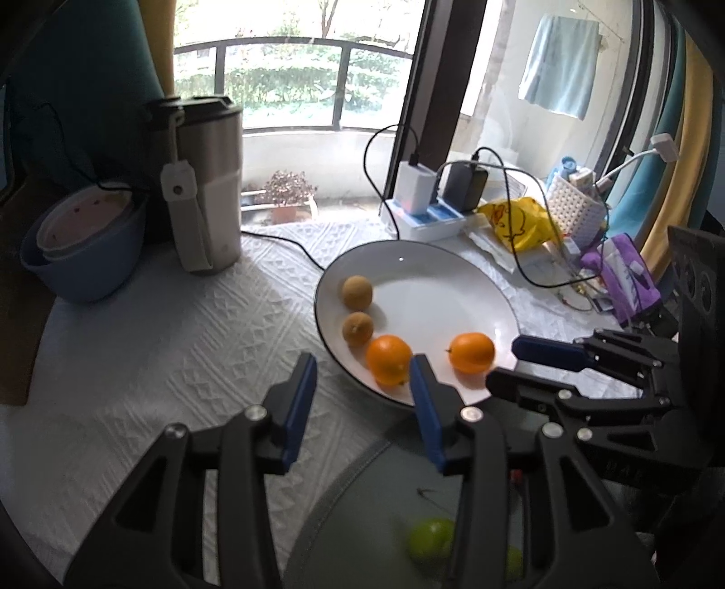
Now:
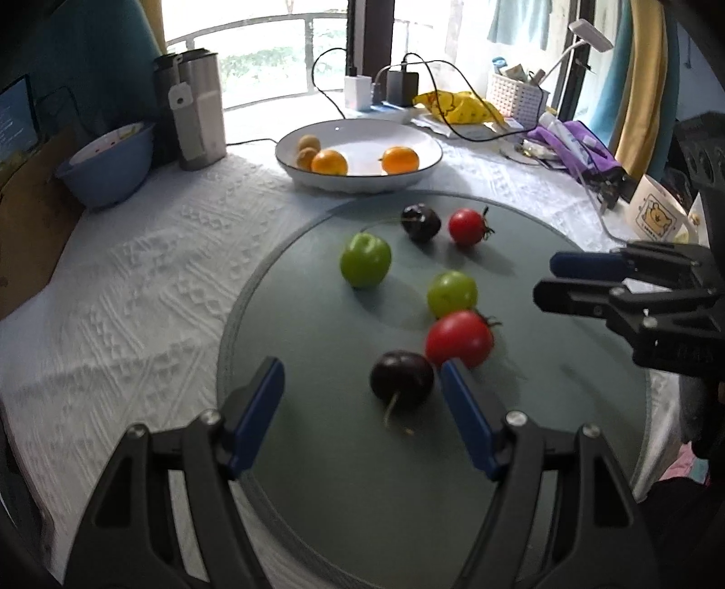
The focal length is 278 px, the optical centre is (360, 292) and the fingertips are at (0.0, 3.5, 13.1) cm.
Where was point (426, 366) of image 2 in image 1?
out of view
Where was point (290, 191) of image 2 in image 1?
[332, 378]
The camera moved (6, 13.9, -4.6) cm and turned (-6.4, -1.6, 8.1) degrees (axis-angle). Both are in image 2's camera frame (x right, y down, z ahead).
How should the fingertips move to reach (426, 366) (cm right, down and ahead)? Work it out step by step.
Same point in image 1: out of view, so can't triangulate
Depth by eye ≈ 11.7 cm
Right of the camera ≈ 2.9 cm
Down from the camera ≈ 3.3 cm
Offset = (right, down, depth) - fingertips = (2.9, 3.3, 11.7) - (0.0, 3.5, 13.1) = (2.9, -0.2, -1.4) cm
Is that point where the fingertips would close? maybe
